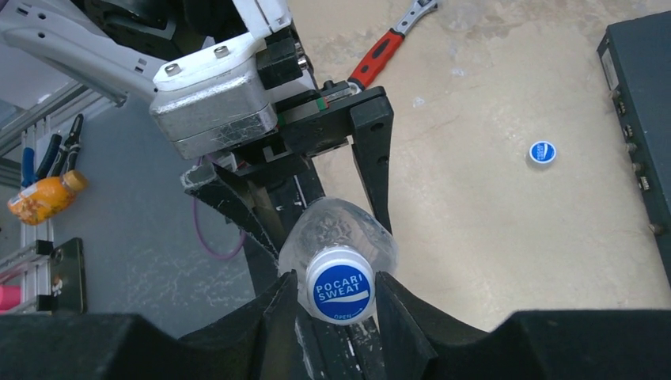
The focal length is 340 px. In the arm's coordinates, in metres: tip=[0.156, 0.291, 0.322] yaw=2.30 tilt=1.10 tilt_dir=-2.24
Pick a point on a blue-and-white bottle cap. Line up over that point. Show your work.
Blue-and-white bottle cap: at (541, 150)
Spot straight below the gripper: (336, 278)
Error right in the image ≈ 0.165 m
Error up in the image ≈ 0.169 m
Image right, in the arm's axes = (cos(yaw), sin(yaw)) = (cos(2.30), sin(2.30)) = (-0.666, 0.746)
Image up, in the arm's axes = (-sin(yaw), cos(yaw)) = (-0.746, -0.666)
Move = error right × image right + error up × image up = 0.165 × (-0.666, 0.746) + 0.169 × (-0.746, -0.666) = (-0.236, 0.011) m
Goal = tip + move = (0.156, 0.291) + (-0.236, 0.011) = (-0.080, 0.302) m
Length of the move = √((-0.236)² + 0.011²) = 0.236 m
Already lined up (within 0.02 m)? 0.236 ≥ 0.02, so no
